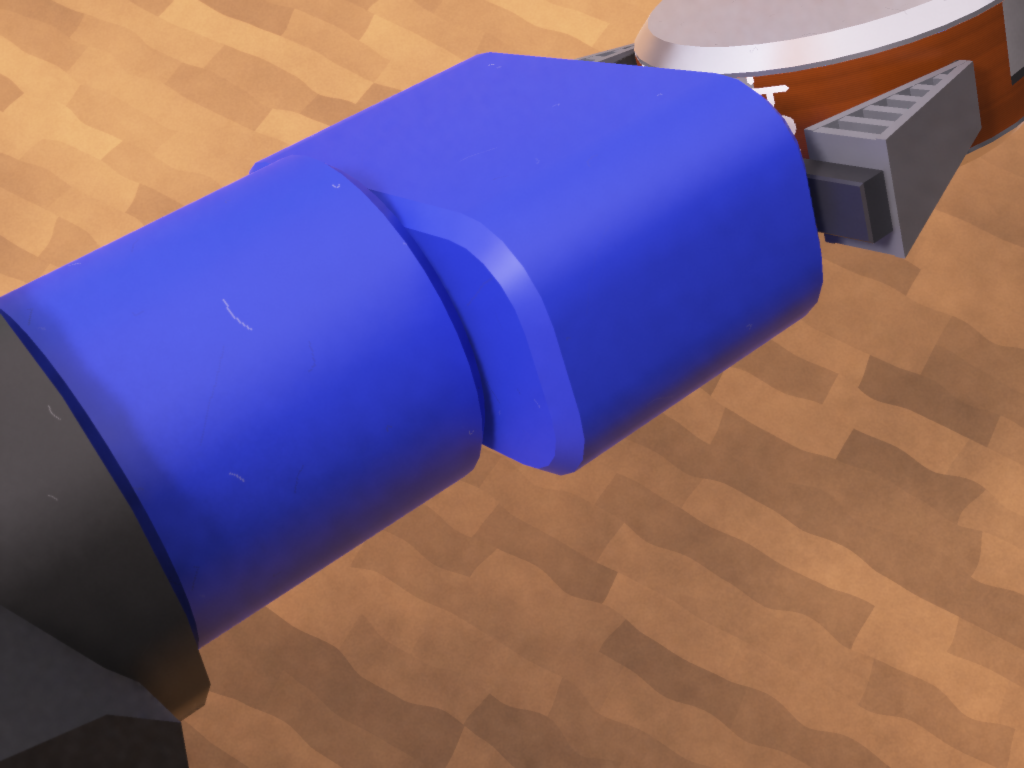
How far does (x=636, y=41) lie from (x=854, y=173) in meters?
0.089

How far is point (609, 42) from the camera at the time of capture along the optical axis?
1.624 ft

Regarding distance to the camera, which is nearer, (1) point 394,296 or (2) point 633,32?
(1) point 394,296

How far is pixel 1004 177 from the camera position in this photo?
1.533 feet

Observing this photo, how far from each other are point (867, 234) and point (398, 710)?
0.215 m

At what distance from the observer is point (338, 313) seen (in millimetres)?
216

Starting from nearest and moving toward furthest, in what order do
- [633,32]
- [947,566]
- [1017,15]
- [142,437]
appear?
[142,437] → [1017,15] → [947,566] → [633,32]

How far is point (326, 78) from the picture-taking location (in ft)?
1.607

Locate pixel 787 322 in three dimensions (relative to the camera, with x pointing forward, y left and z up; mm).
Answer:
(246, -49, 11)

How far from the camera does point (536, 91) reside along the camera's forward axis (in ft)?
0.855

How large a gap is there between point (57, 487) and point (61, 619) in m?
0.018

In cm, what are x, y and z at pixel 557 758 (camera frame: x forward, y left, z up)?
(38.4, -1.3, -10.3)

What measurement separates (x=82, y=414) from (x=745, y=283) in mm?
108

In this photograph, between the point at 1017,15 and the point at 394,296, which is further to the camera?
the point at 1017,15

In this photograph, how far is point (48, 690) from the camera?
173 millimetres

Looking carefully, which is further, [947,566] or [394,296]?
[947,566]

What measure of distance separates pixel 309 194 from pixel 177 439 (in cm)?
4.8

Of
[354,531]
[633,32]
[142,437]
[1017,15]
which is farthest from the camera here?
[633,32]

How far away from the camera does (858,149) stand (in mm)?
236

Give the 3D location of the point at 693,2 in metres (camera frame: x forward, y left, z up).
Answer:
(0.310, -0.040, 0.085)

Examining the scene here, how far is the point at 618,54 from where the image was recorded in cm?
32.5

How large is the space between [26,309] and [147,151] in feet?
0.918

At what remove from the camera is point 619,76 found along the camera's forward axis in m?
0.254
